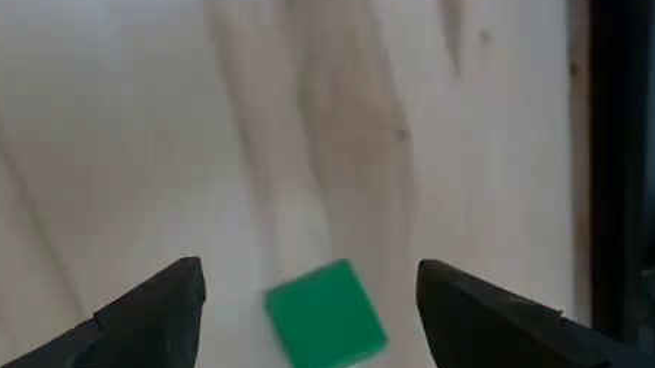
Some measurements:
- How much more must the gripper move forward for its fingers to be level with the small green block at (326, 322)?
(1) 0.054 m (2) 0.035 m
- 2
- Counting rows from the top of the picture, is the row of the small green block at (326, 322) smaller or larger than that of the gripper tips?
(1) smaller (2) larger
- 2
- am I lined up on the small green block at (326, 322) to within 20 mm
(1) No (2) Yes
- 1
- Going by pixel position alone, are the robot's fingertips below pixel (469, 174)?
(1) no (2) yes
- 2
